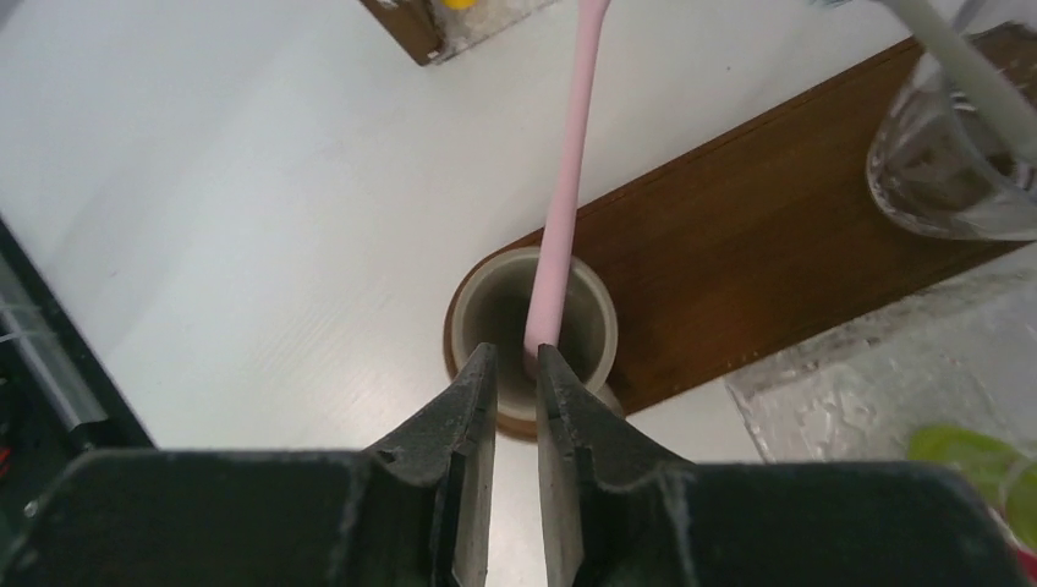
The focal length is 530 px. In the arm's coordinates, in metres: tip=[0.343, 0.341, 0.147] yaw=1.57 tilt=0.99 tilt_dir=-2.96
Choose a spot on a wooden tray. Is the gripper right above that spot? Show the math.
Wooden tray: at (744, 247)
Spot straight below the gripper: (587, 343)
Gap right in the picture ≈ 0.076 m
Gap up in the picture ≈ 0.044 m
Picture right, in the arm's axes = (cos(yaw), sin(yaw)) = (cos(1.57), sin(1.57)) = (0.001, 1.000)
Picture up, in the arm's axes = (-sin(yaw), cos(yaw)) = (-1.000, 0.001)
Move = gap right × picture right + gap up × picture up = 0.076 × (0.001, 1.000) + 0.044 × (-1.000, 0.001) = (-0.044, 0.076) m
Goal = tip + move = (0.343, 0.341) + (-0.044, 0.076) = (0.299, 0.417) m
Distance to move = √((-0.044)² + 0.076²) = 0.088 m
Lined up (within 0.02 m)? 0.088 ≥ 0.02, so no
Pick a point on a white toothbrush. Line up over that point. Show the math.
White toothbrush: at (1005, 110)
Spot straight below the gripper: (587, 343)
Gap right in the picture ≈ 0.139 m
Gap up in the picture ≈ 0.070 m
Picture right, in the arm's axes = (cos(yaw), sin(yaw)) = (cos(1.57), sin(1.57)) = (0.001, 1.000)
Picture up, in the arm's axes = (-sin(yaw), cos(yaw)) = (-1.000, 0.001)
Move = gap right × picture right + gap up × picture up = 0.139 × (0.001, 1.000) + 0.070 × (-1.000, 0.001) = (-0.070, 0.139) m
Goal = tip + move = (0.343, 0.341) + (-0.070, 0.139) = (0.273, 0.480) m
Distance to move = √((-0.070)² + 0.139²) = 0.156 m
Lined up to begin with (within 0.02 m)? 0.156 ≥ 0.02, so no
